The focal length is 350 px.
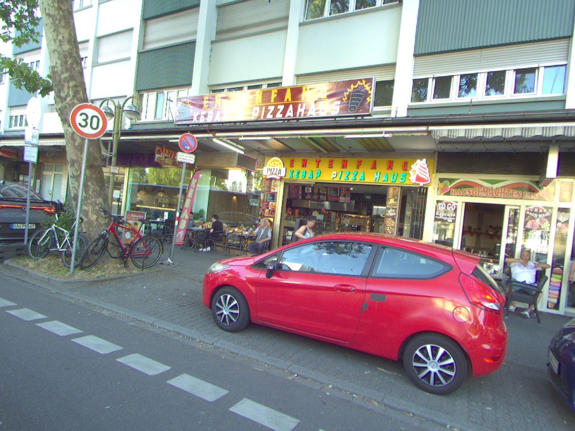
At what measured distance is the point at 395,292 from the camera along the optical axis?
3721mm

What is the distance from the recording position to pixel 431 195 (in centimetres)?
902

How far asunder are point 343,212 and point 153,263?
10.4 metres

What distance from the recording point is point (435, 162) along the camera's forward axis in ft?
29.7

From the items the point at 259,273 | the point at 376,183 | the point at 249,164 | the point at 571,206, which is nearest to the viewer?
the point at 259,273

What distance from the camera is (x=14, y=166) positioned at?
1980cm

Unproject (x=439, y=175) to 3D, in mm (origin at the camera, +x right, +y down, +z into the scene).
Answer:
(3772, -968, 8973)

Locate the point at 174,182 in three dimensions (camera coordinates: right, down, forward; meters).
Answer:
(-6.79, -1.87, 21.08)

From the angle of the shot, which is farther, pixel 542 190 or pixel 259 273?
pixel 542 190

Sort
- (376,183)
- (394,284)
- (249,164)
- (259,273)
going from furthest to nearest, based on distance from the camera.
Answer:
(249,164)
(376,183)
(259,273)
(394,284)

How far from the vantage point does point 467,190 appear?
8.69m

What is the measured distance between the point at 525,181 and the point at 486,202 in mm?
882

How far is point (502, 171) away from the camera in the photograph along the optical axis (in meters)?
8.42

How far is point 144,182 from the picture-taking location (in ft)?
47.4

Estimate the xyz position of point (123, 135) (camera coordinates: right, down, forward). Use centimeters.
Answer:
(-552, -257, 1181)

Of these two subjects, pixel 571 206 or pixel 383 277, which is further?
pixel 571 206

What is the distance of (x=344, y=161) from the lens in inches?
398

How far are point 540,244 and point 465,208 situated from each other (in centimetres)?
222

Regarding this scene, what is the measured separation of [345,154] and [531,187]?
4467 mm

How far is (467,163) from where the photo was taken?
28.5 ft

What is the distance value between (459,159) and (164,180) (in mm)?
16749

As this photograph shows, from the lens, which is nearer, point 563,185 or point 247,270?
point 247,270

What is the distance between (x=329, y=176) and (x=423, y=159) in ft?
8.29
